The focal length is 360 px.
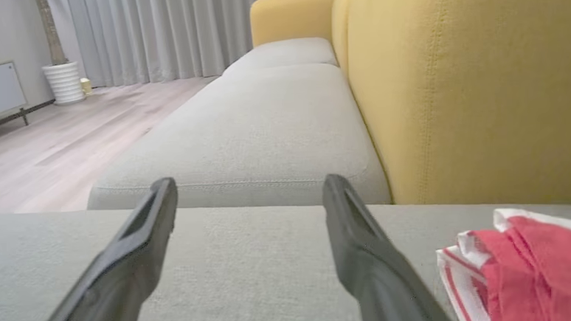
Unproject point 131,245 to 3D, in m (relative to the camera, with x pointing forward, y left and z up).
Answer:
(0.078, 0.034, -0.019)

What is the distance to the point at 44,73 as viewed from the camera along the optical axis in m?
3.13

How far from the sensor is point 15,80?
2.47m

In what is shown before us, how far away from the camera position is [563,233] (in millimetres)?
229

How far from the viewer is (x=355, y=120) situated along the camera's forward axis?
854 millimetres

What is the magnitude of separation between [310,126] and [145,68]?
3.62 metres

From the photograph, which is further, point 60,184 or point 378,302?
point 60,184

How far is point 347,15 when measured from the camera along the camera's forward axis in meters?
1.59

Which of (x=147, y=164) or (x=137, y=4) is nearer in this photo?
(x=147, y=164)

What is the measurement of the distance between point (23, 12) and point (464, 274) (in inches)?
153.52

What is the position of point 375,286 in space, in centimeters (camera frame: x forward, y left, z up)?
(7.7, -1.8, -2.6)

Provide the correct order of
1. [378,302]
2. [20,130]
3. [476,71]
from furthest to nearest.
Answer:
1. [20,130]
2. [476,71]
3. [378,302]

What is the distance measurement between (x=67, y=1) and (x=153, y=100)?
1692 millimetres

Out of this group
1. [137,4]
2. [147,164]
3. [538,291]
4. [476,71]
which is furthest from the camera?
[137,4]

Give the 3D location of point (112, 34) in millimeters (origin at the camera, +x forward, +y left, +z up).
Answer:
(3703, 1850, 1355)

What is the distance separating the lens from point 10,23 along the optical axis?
110.61 inches

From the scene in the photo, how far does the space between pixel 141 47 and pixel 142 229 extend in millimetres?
4184

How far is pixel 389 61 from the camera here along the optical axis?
0.64m

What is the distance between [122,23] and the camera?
12.022 ft

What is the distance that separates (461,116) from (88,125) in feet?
8.30

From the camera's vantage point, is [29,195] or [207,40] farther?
[207,40]

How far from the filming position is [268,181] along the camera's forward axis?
0.61m

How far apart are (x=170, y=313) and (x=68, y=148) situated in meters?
2.06
